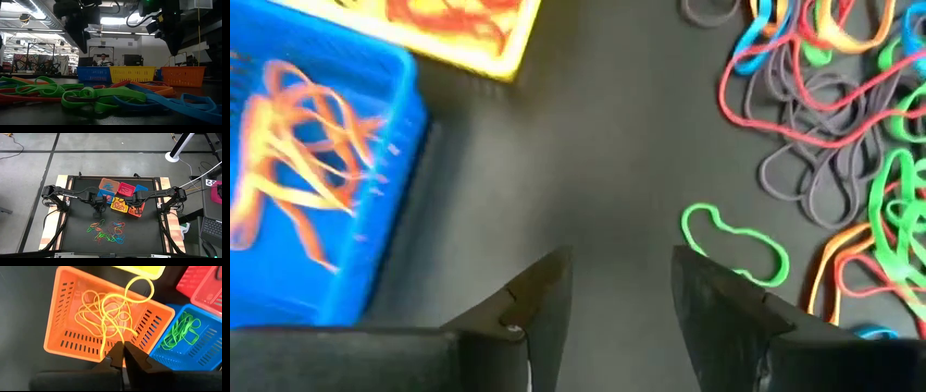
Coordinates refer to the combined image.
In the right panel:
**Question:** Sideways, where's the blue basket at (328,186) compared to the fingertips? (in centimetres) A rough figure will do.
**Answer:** left 14 centimetres

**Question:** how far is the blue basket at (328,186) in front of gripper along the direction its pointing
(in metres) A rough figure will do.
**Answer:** 0.07 metres

